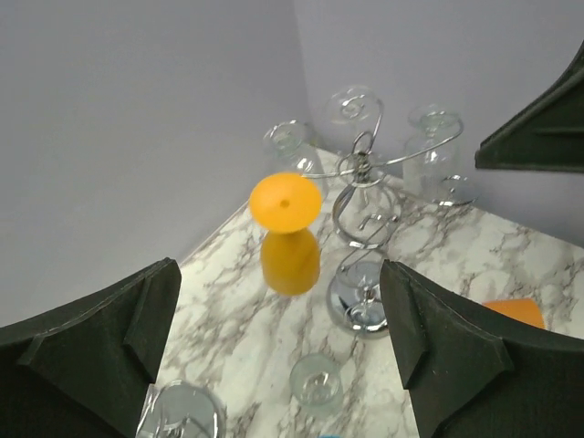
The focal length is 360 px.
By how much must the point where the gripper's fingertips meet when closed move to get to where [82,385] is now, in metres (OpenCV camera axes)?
(-0.043, 0.019, -0.067)

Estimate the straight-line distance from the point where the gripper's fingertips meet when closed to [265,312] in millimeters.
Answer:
546

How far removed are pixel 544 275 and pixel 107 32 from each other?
80.3 cm

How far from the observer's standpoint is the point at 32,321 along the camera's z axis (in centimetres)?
8.3

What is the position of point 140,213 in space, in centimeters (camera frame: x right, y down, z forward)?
(-29.0, -2.0, 66.7)

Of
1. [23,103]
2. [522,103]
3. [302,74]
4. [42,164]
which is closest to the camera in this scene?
[23,103]

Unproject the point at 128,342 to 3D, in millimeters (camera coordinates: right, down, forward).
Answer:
(-49, 35, 104)

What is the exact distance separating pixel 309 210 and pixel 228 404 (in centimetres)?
39.3

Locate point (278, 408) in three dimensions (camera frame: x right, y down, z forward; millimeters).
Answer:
(-26, 292, 562)

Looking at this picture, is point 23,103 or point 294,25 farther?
point 294,25

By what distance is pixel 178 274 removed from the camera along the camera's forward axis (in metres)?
0.151

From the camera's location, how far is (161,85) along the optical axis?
59.5cm

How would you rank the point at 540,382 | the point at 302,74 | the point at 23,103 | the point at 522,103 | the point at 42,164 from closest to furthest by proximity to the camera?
the point at 540,382, the point at 23,103, the point at 42,164, the point at 522,103, the point at 302,74

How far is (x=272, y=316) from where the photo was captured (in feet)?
2.186

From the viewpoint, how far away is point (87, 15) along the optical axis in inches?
18.63

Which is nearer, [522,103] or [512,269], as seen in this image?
[522,103]

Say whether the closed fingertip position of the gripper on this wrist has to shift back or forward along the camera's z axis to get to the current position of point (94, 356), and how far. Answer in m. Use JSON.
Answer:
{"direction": "back", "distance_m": 0.062}

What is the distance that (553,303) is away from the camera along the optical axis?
1.942 ft

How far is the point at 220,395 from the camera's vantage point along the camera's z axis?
58.9 cm

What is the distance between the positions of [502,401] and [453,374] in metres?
0.019

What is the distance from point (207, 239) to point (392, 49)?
1.797ft

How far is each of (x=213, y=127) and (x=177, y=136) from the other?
0.274 ft

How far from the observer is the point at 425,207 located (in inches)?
30.12

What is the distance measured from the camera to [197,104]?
2.177 ft

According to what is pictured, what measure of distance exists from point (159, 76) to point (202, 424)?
1.838 ft

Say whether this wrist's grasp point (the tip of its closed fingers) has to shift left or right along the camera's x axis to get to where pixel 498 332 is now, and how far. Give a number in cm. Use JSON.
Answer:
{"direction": "right", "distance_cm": 4.9}

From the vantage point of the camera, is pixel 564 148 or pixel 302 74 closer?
pixel 564 148
